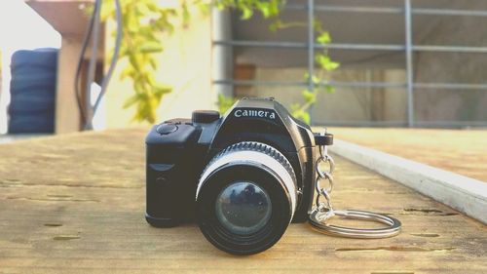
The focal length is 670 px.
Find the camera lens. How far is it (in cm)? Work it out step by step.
Location: (246, 198)
Endpoints: (227, 251), (265, 144)
Size in pixels = sqrt((265 - 227)**2 + (251 - 144)**2) = 114 px
True size ~ 2.9 cm
Distance = focal length * true size / size in pixels = 670 * 2.9 / 114 = 17.0 cm
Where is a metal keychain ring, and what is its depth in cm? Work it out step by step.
Location: (357, 231)
Endpoints: (310, 222), (400, 226)
Size in pixels = sqrt((400 - 310)**2 + (226 - 222)**2) = 90 px
True size ~ 2.6 cm
Distance = focal length * true size / size in pixels = 670 * 2.6 / 90 = 19.4 cm
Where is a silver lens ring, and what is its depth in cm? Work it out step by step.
Location: (258, 161)
Endpoints: (214, 157), (294, 174)
Size in pixels = sqrt((294 - 214)**2 + (174 - 157)**2) = 82 px
True size ~ 2.1 cm
Distance = focal length * true size / size in pixels = 670 * 2.1 / 82 = 17.2 cm
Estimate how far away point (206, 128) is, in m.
0.195
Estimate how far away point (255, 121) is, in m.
0.184
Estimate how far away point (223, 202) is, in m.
0.169
